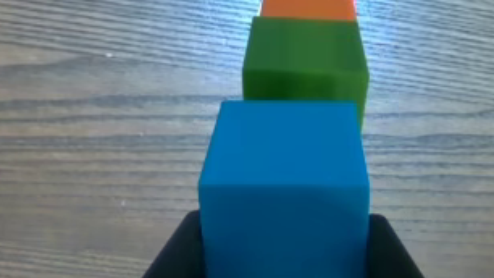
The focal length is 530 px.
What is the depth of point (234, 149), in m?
0.085
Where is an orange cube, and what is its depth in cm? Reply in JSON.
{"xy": [286, 4], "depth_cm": 13.8}
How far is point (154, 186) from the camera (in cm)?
25.9
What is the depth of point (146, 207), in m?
0.265
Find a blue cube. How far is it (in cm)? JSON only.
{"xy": [283, 185], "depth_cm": 7.8}
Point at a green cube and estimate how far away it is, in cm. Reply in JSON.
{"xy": [304, 52], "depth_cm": 11.0}
